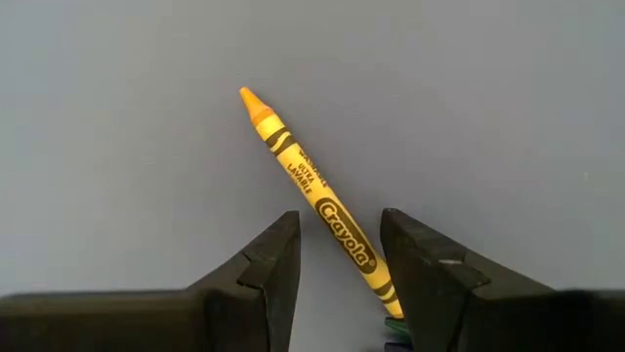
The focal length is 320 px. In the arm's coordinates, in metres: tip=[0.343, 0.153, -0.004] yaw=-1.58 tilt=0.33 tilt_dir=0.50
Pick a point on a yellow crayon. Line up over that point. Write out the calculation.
Yellow crayon: at (312, 188)
Where the gripper would land: (342, 227)
Error right in the picture ≈ -0.009 m
Error up in the picture ≈ 0.014 m
Picture right, in the arm's axes = (cos(yaw), sin(yaw)) = (cos(-1.58), sin(-1.58)) = (-0.009, -1.000)
Picture up, in the arm's axes = (-sin(yaw), cos(yaw)) = (1.000, -0.009)
Move = error right * picture right + error up * picture up = -0.009 * (-0.009, -1.000) + 0.014 * (1.000, -0.009) = (0.014, 0.009) m
Goal = tip + move = (0.343, 0.153) + (0.014, 0.009) = (0.357, 0.162) m
Distance to move = sqrt(0.014^2 + 0.009^2) = 0.017 m
Lined up before the move (within 0.02 m)? 0.017 < 0.02, so yes
